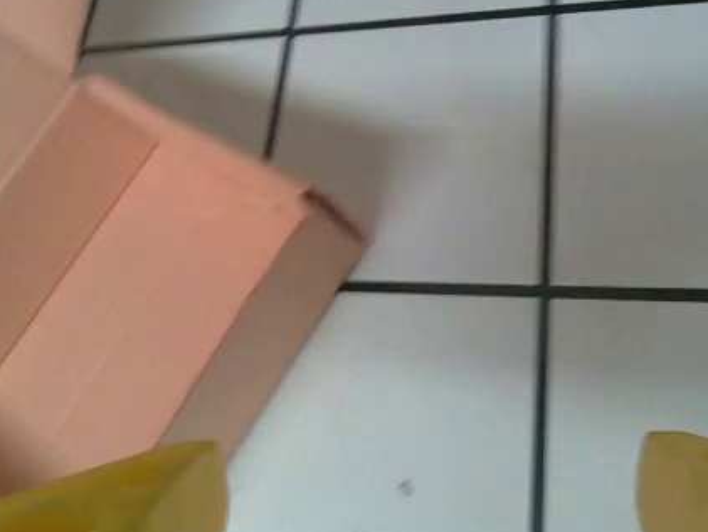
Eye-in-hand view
### Of the two, pixel (606, 49) and pixel (157, 482), which one is farther back?
pixel (606, 49)

### distance from pixel (606, 49) to pixel (175, 502) in centimeters? Leave out the unit.
19.2

### Let me know the depth of pixel (175, 502). Use centimeters. Leave out the unit.
8.2

### Pixel (446, 218) — depth in centimeters? Leave out the unit.
21.1

### Tell me the distance from the viewpoint to pixel (32, 83). Use centimeters. Leave out the unit.
21.9

### How long would a straight line from pixel (32, 83) to pixel (446, 218) be in centimeters? Leave out the unit.
13.9

### In this image, is pixel (248, 34) over 10 centimeters away from the camera? Write 1 for yes and 0 for no.
1

### How far does pixel (665, 147) sit from pixel (248, 34) in centimeters? Leave out the unit.
16.3

